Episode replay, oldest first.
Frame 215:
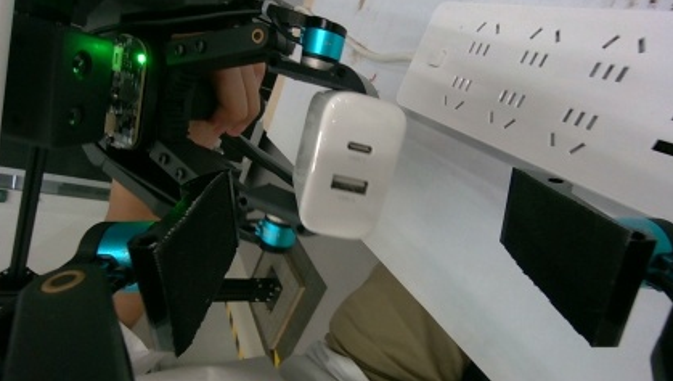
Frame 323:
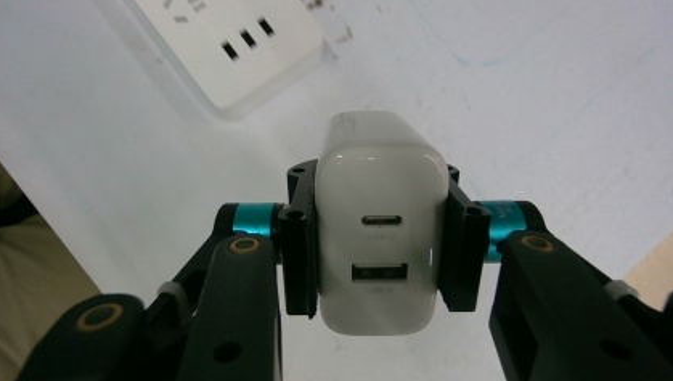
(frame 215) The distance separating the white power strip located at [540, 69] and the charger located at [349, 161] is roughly 0.158 m.
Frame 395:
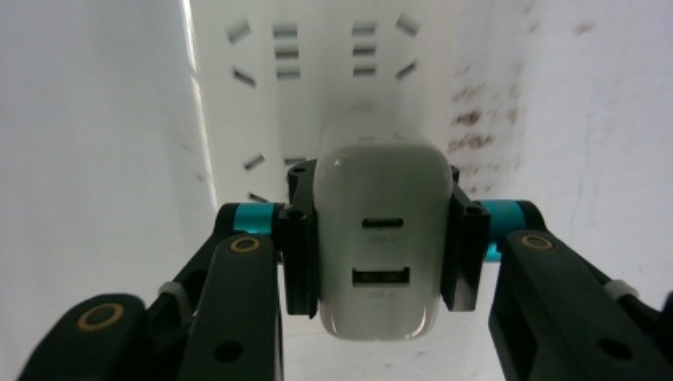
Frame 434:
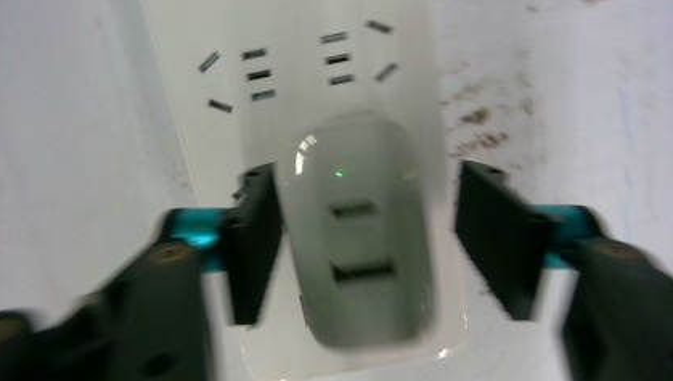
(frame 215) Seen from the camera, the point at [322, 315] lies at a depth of 1.422 m.
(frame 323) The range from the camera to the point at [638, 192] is 0.276 m.
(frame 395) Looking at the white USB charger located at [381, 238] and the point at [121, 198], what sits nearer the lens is the white USB charger located at [381, 238].
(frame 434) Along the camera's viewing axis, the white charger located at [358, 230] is 0.114 m out.
